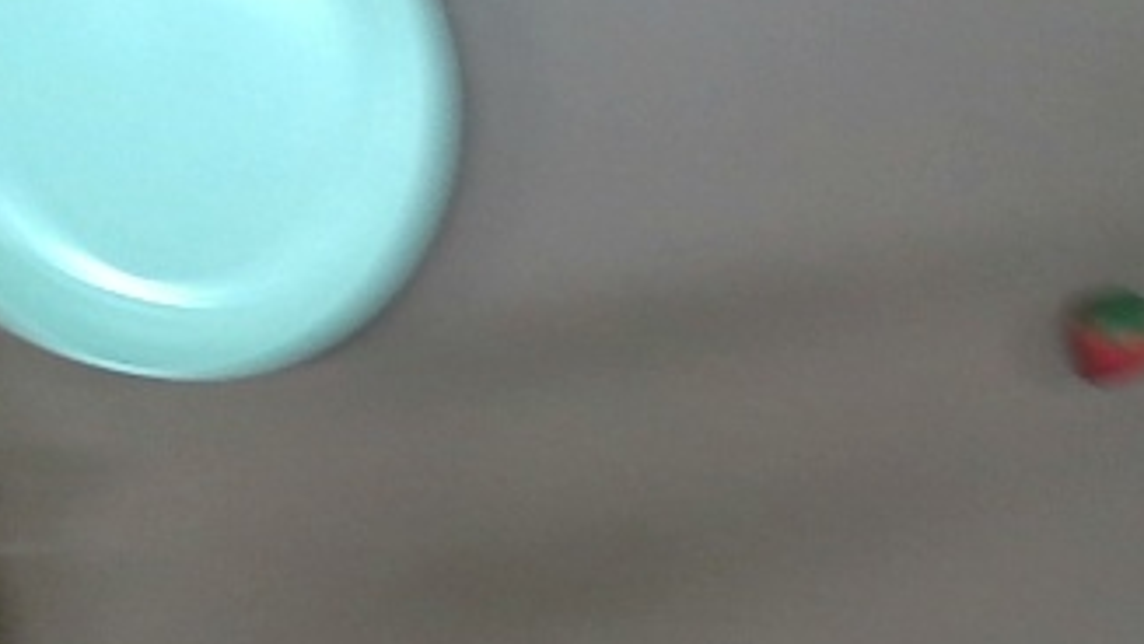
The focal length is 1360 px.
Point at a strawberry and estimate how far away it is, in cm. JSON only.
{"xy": [1114, 334], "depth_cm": 50.3}
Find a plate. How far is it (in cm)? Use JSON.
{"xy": [141, 68], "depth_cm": 47.5}
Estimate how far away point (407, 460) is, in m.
0.53
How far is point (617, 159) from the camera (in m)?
0.49
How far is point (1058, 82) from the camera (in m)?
0.48
